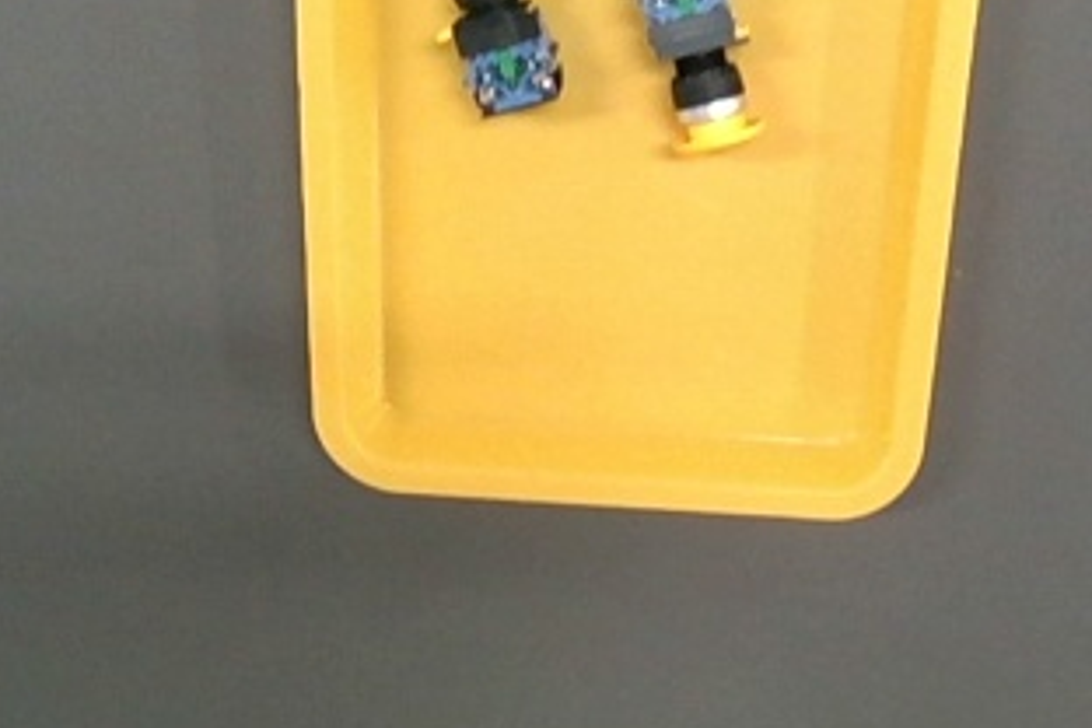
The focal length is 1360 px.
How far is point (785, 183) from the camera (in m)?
0.577
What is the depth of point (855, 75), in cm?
56.1
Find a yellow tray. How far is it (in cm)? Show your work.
Position in the image: (568, 309)
Opposite edges: (298, 69), (959, 108)
Size in the image = √((959 - 298)² + (108 - 69)²) = 662 px
Physical size ≈ 26.5 cm
Distance = focal length × physical size / size in the image = 1360 × 26.5 / 662 = 54.4 cm
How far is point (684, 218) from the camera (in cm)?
58.4
